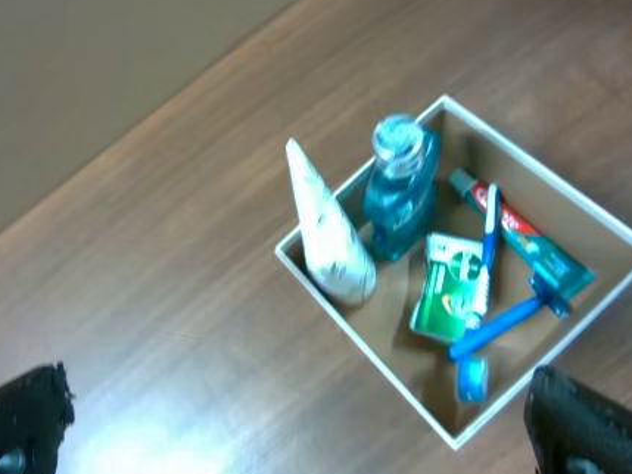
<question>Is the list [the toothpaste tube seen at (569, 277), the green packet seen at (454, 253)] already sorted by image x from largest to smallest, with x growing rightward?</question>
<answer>Yes</answer>
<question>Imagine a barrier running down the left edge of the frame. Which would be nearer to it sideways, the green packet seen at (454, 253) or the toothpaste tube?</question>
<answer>The green packet</answer>
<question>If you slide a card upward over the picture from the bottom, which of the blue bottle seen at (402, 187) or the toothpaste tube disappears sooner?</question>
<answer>The toothpaste tube</answer>
